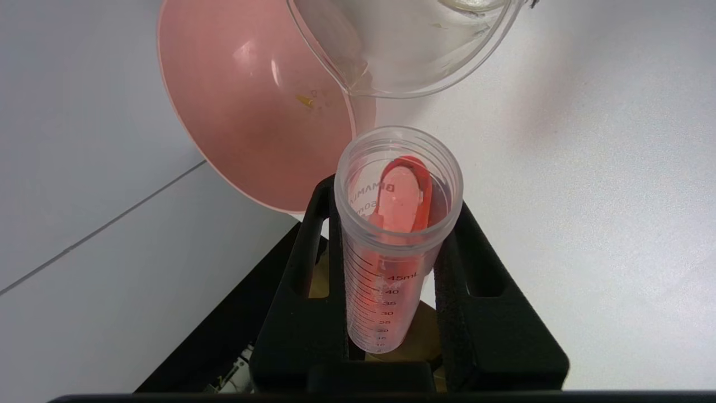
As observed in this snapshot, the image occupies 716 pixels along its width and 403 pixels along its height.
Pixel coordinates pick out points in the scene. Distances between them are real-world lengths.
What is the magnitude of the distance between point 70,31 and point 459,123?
0.264 metres

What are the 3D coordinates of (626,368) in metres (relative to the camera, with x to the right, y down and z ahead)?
(0.218, 0.135, 0.286)

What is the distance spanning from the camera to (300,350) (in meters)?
0.068

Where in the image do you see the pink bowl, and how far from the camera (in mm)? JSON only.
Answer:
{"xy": [251, 112], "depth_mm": 284}

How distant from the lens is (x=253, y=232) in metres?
0.681

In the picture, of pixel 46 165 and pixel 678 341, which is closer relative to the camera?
pixel 678 341

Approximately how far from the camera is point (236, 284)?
29.07 inches

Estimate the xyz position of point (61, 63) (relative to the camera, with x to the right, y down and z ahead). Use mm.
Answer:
(-198, -91, 241)

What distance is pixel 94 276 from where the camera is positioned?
367mm

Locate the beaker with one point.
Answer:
[414,50]

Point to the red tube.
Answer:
(394, 235)

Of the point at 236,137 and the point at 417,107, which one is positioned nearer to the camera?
the point at 417,107

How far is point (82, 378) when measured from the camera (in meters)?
0.430

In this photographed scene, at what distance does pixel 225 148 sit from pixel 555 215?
0.242 meters

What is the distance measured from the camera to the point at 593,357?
297mm

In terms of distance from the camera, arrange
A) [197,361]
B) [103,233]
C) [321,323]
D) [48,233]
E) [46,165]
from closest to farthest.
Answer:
[321,323] → [46,165] → [48,233] → [103,233] → [197,361]

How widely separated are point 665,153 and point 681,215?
4.1 cm

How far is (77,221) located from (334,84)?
0.853 ft

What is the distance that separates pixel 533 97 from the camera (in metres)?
0.206

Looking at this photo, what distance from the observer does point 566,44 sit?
0.183m
